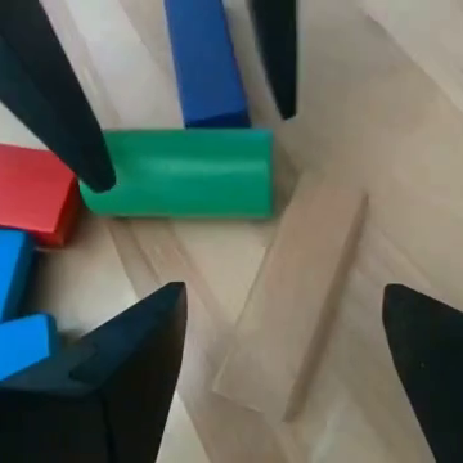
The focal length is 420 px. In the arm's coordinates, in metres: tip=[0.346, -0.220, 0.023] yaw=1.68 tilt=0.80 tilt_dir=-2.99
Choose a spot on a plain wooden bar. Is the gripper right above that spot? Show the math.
Plain wooden bar: pixel (292, 300)
Going straight down, the gripper lands at: (284, 329)
Offset right in the image ≈ 0.003 m
Offset up in the image ≈ 0.009 m
Image right, in the arm's axes = (cos(yaw), sin(yaw)) = (cos(1.68), sin(1.68)) = (-0.109, 0.994)
Image up, in the arm's axes = (-sin(yaw), cos(yaw)) = (-0.994, -0.109)
Move = offset right * image right + offset up * image up = 0.003 * (-0.109, 0.994) + 0.009 * (-0.994, -0.109) = (-0.009, 0.002) m
New position = tip + move = (0.346, -0.220) + (-0.009, 0.002) = (0.337, -0.218) m
Distance to move = sqrt((-0.009)^2 + 0.002^2) = 0.009 m
Lined up (within 0.02 m)? 0.009 < 0.02, so yes
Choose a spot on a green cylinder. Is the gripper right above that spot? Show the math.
Green cylinder: pixel (176, 174)
Going straight down, the gripper lands at: (284, 329)
Offset right in the image ≈ -0.032 m
Offset up in the image ≈ 0.044 m
Image right, in the arm's axes = (cos(yaw), sin(yaw)) = (cos(1.68), sin(1.68)) = (-0.109, 0.994)
Image up, in the arm's axes = (-sin(yaw), cos(yaw)) = (-0.994, -0.109)
Move = offset right * image right + offset up * image up = -0.032 * (-0.109, 0.994) + 0.044 * (-0.994, -0.109) = (-0.040, -0.037) m
New position = tip + move = (0.346, -0.220) + (-0.040, -0.037) = (0.306, -0.257) m
Distance to move = sqrt((-0.040)^2 + (-0.037)^2) = 0.054 m
Lined up (within 0.02 m)? 0.054 >= 0.02, so no
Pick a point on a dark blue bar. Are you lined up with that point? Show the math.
Dark blue bar: pixel (203, 63)
Going straight down, the gripper lands at: (284, 329)
Offset right in the image ≈ -0.027 m
Offset up in the image ≈ 0.097 m
Image right, in the arm's axes = (cos(yaw), sin(yaw)) = (cos(1.68), sin(1.68)) = (-0.109, 0.994)
Image up, in the arm's axes = (-sin(yaw), cos(yaw)) = (-0.994, -0.109)
Move = offset right * image right + offset up * image up = -0.027 * (-0.109, 0.994) + 0.097 * (-0.994, -0.109) = (-0.093, -0.037) m
New position = tip + move = (0.346, -0.220) + (-0.093, -0.037) = (0.253, -0.257) m
Distance to move = sqrt((-0.093)^2 + (-0.037)^2) = 0.100 m
Lined up (within 0.02 m)? 0.100 >= 0.02, so no
